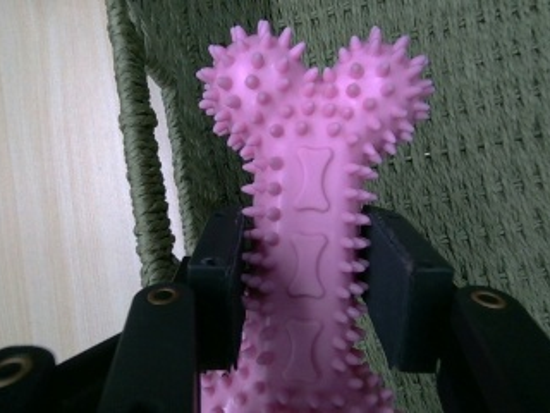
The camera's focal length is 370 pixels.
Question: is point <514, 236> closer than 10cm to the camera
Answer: No.

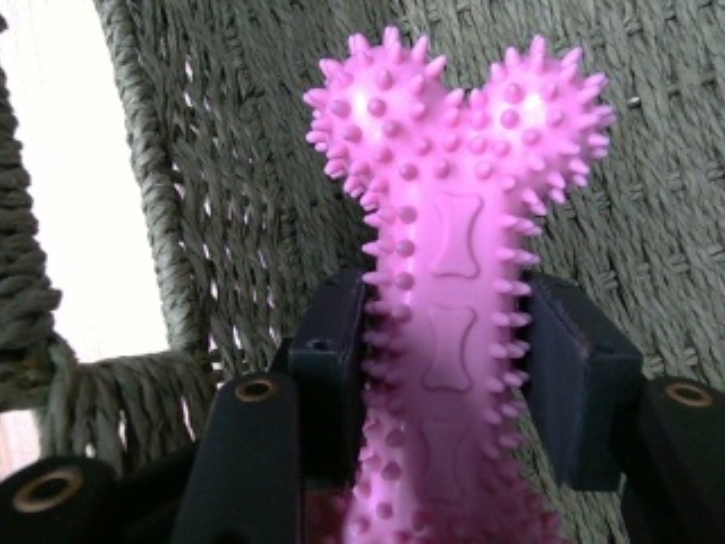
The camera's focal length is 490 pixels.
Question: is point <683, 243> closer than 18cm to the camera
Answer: Yes.

